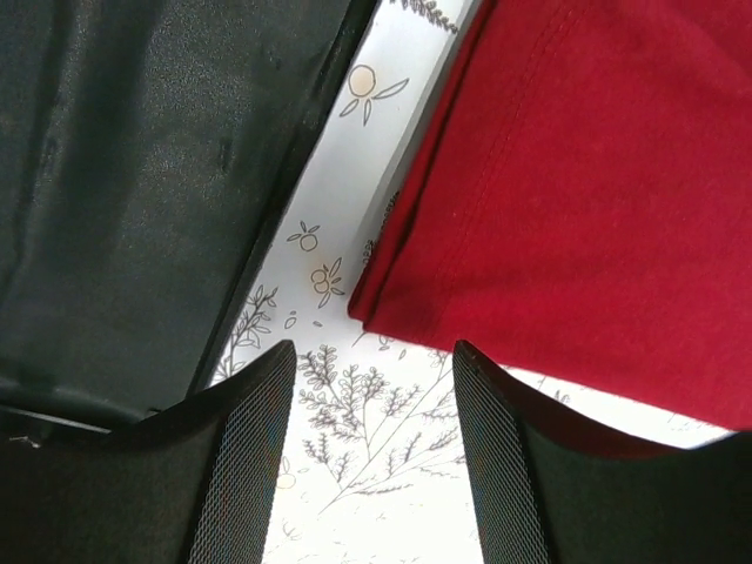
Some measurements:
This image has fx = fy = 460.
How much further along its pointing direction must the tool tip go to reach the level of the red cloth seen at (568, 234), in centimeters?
Approx. 3.9 cm.
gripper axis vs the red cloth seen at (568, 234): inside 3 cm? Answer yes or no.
No.
